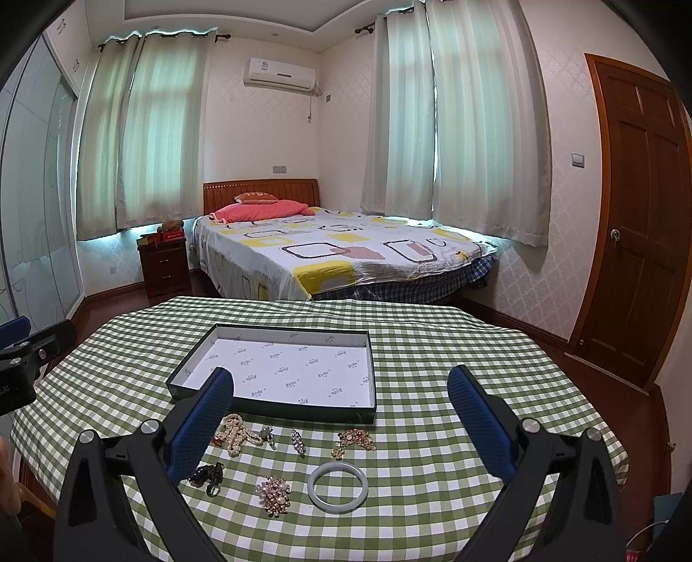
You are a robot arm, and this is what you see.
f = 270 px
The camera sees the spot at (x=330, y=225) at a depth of 1.78 m.
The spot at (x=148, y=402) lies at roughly 0.34 m from the camera.
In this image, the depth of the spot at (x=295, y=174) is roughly 2.88 m.
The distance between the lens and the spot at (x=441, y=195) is 1.74 m.
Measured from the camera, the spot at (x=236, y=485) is 0.24 m away.
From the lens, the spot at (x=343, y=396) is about 0.40 m away.
